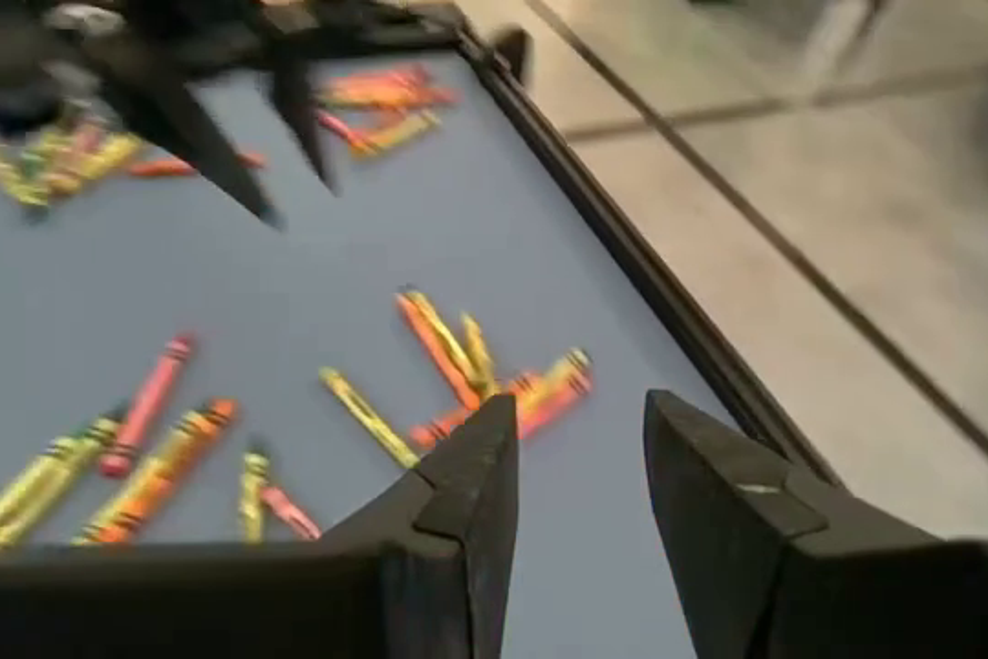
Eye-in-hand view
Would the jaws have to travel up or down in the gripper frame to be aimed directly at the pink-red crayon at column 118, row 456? down
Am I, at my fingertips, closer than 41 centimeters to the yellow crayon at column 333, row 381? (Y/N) Y
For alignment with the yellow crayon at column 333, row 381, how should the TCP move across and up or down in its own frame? 11.8 centimeters to the left / 9.1 centimeters down
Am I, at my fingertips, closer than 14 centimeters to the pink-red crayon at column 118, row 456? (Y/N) N
